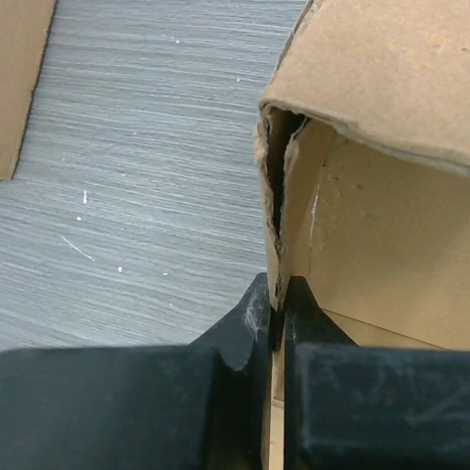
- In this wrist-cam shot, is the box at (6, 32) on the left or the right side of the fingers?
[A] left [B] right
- A
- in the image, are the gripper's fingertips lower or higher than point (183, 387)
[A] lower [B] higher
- B
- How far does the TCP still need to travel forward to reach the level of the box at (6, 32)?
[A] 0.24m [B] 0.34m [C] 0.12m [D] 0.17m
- A
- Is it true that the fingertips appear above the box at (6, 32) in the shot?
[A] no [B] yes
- A
